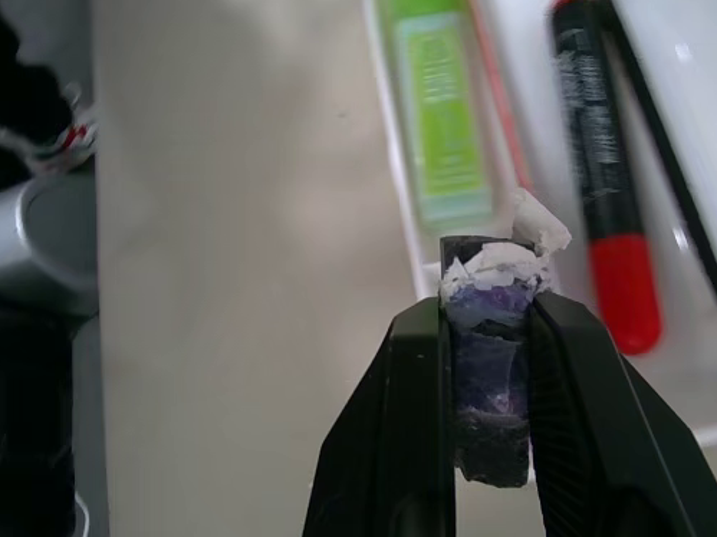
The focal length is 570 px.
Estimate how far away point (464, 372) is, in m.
0.086
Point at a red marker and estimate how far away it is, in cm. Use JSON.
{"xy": [620, 250], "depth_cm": 17.0}
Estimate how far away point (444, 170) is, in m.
0.186
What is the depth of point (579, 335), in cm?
7.7
